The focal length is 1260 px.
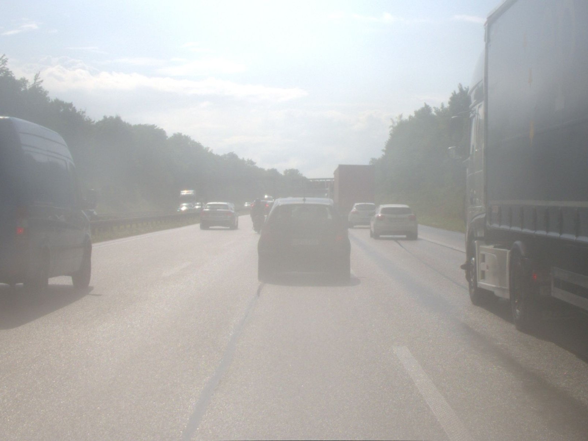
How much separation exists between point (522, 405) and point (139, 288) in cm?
1285

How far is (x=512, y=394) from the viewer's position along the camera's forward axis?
10151 millimetres

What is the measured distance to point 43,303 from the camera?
1725cm

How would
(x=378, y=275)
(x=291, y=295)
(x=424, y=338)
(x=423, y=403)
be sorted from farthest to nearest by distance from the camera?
(x=378, y=275), (x=291, y=295), (x=424, y=338), (x=423, y=403)

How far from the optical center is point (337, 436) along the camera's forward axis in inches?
327

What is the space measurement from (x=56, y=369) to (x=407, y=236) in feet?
129

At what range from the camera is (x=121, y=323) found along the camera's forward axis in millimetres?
15692

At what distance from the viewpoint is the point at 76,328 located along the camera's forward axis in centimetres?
1516

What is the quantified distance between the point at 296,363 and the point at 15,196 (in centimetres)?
574

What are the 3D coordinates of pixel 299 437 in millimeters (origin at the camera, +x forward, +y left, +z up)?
(8298, -38, -1421)

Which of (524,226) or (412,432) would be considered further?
(524,226)

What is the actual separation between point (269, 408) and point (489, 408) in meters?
1.63

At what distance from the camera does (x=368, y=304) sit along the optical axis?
1861 cm

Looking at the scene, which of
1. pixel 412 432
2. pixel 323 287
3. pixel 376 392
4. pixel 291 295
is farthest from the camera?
pixel 323 287

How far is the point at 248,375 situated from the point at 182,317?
533cm

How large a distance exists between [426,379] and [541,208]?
3.45 metres

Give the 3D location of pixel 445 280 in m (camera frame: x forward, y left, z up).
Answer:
(24.56, -2.97, -1.16)

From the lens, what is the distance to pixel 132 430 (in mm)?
8423

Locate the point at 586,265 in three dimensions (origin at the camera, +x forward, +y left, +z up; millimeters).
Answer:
(13643, -3177, -485)

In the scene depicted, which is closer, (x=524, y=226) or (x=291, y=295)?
(x=524, y=226)

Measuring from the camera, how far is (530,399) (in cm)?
997

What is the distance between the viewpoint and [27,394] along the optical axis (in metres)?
9.87

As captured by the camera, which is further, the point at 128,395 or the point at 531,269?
the point at 531,269
